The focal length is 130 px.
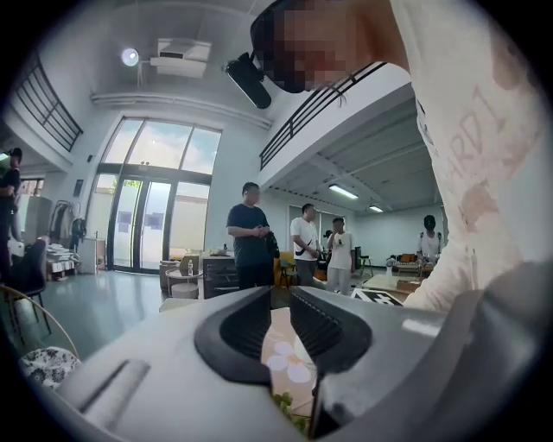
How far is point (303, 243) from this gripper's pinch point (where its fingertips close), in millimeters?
1768

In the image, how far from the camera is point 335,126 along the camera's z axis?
1270 mm

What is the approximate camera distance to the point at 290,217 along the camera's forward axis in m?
4.063

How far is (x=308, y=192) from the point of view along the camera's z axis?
12.992 ft

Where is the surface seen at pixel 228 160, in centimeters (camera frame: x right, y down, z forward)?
(-134.0, -170.0, 323.0)

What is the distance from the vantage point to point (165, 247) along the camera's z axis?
99.08 inches

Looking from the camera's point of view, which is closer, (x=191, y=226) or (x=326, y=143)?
(x=326, y=143)

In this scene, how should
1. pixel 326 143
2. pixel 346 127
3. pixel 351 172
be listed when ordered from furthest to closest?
1. pixel 351 172
2. pixel 326 143
3. pixel 346 127

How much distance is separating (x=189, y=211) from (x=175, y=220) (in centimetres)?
41.5

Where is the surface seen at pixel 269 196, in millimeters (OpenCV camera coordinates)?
(-253, -764, 3771)

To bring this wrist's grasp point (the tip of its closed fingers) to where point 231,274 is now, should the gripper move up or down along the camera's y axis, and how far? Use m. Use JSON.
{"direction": "down", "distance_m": 0.780}

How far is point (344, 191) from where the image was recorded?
283.9 centimetres

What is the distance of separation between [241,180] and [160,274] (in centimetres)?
281.9

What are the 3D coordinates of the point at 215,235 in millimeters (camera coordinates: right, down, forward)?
(-1499, 312, 2962)

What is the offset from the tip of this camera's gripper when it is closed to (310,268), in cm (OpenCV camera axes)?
(47.4, 63.2, 171.4)

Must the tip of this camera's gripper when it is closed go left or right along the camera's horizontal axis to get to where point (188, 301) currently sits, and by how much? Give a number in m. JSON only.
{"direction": "left", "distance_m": 0.374}

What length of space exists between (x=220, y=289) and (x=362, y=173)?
3646mm

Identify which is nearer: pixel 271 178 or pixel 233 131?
pixel 271 178

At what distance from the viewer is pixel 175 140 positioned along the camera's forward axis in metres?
2.709

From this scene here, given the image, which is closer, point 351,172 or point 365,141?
point 365,141

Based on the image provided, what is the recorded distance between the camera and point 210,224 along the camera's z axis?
2936mm

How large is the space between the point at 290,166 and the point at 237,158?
6.398 feet

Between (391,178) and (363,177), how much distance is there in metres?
0.756

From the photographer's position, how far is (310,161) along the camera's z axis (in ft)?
6.752

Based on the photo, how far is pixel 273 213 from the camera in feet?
12.478

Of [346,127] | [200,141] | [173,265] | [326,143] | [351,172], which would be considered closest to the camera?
[346,127]

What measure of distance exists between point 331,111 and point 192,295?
3.265 metres
